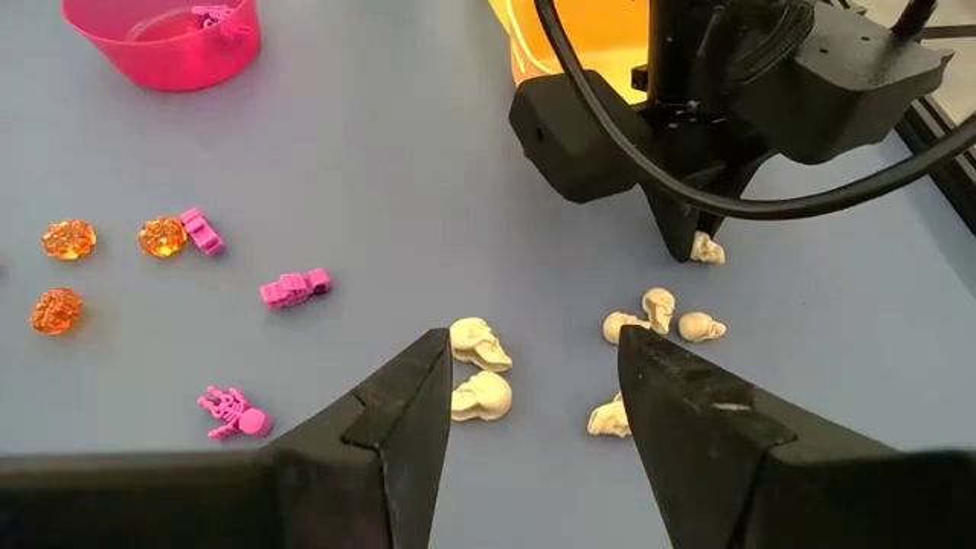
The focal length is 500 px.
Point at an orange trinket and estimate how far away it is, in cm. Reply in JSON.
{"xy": [55, 313], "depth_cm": 24.3}
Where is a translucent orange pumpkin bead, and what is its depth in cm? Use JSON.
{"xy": [163, 234], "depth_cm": 27.3}
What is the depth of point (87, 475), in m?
0.03
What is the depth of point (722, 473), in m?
0.07
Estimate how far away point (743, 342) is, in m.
0.26
